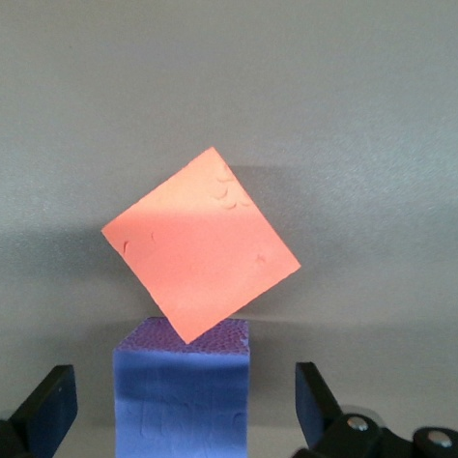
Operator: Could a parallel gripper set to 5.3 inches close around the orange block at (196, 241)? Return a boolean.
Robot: true
